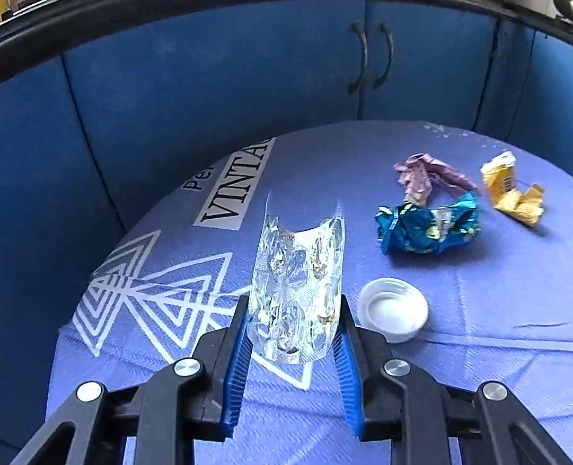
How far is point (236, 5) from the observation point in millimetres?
249

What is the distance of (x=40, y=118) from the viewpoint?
187 millimetres

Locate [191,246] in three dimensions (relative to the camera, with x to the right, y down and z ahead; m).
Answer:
(-0.067, 0.010, 0.225)

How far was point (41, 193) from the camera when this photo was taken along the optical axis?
21.5 centimetres

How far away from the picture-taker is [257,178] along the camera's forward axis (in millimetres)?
280

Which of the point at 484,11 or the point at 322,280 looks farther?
the point at 484,11

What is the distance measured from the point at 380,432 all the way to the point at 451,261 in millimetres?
180

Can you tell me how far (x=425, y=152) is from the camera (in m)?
0.32

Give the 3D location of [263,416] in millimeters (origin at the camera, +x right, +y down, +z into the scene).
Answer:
(-12, 91, 144)

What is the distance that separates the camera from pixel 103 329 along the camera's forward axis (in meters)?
0.17

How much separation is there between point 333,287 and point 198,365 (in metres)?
0.05

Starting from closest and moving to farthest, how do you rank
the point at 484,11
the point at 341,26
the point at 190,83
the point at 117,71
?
the point at 117,71, the point at 190,83, the point at 341,26, the point at 484,11

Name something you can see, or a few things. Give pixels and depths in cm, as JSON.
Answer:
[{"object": "pink wrapper", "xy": [425, 173], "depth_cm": 25.8}, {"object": "blue tablecloth", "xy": [487, 358], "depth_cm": 15.7}, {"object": "torn yellow packet", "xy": [513, 191], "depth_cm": 24.5}, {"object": "silver pill blister pack", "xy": [300, 281], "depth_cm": 11.5}, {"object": "white lid", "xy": [393, 310], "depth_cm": 18.3}, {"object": "blue foil wrapper", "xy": [428, 223], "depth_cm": 20.3}]

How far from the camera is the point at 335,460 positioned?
127 millimetres

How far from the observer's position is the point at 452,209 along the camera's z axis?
207 millimetres

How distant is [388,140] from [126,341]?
30.6 cm

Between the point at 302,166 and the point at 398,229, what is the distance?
123mm

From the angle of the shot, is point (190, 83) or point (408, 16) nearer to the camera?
point (190, 83)
